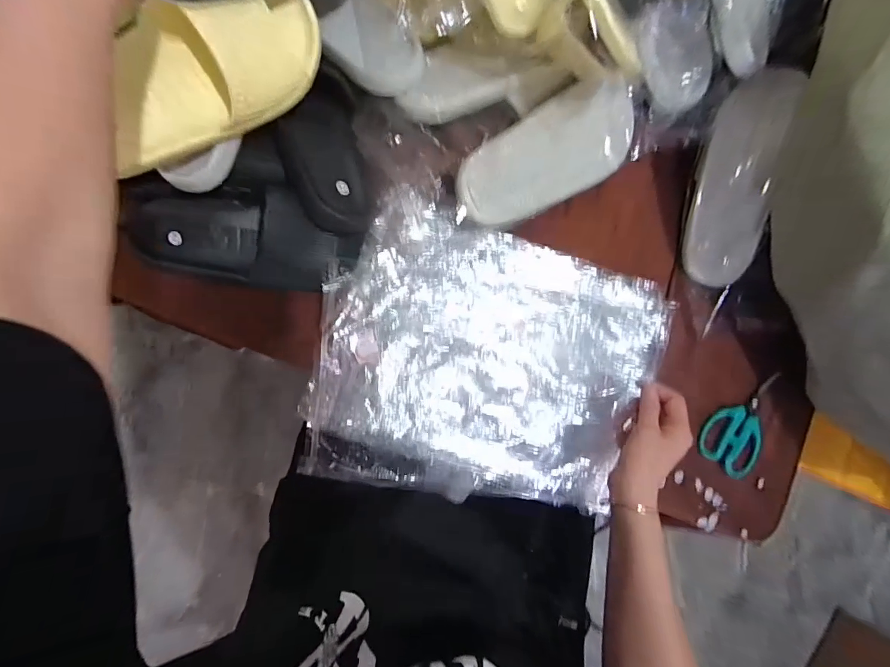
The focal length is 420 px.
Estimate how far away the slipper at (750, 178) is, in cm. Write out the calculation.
Edge pixels: (768, 67), (705, 286)
Physical size across the view ≈ 28.9 cm
Size in the image = √((768 - 705)² + (286 - 67)²) = 228 px
Depth = focal length × physical size / size in the image = 420 × 28.9 / 228 = 53.2 cm
